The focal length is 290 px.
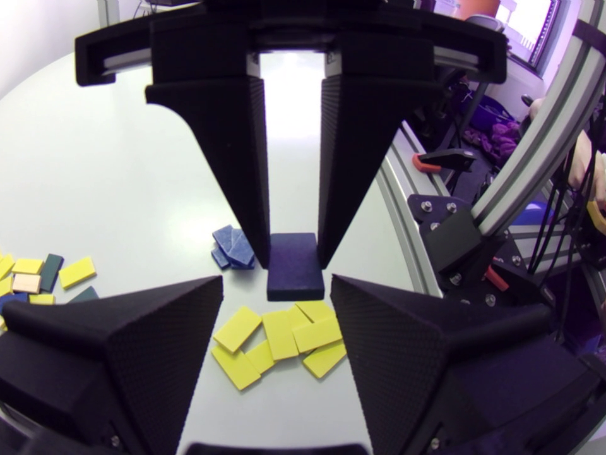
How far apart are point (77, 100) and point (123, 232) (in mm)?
376

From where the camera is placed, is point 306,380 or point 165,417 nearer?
point 165,417

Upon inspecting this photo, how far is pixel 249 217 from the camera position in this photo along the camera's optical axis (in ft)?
0.322

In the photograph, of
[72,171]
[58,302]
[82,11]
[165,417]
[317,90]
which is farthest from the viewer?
[82,11]

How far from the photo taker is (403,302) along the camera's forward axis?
3.13 inches

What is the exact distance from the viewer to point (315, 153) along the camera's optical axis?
1.293 ft

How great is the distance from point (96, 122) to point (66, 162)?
0.100 meters

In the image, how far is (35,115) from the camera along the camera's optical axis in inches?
13.57

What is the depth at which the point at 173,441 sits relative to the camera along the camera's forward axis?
69 mm

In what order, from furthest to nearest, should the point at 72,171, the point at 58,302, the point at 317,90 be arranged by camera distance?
the point at 317,90
the point at 72,171
the point at 58,302

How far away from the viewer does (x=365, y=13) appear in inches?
2.47

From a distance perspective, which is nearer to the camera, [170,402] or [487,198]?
[170,402]

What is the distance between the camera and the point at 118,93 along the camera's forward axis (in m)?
0.417

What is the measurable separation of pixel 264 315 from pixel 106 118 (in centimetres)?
40.7

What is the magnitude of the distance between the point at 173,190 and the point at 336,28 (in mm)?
287

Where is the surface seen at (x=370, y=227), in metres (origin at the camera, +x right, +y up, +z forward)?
(0.079, -0.001, 0.330)

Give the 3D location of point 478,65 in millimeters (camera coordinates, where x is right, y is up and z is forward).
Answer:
(72, 62, 85)

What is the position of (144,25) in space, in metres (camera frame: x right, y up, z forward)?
(-0.052, 0.068, 0.068)

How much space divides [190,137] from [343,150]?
34.9cm

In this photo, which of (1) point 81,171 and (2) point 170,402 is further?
(1) point 81,171

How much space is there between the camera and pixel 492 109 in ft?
7.620

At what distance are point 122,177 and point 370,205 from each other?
12.39 inches

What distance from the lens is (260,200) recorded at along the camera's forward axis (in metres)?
0.094
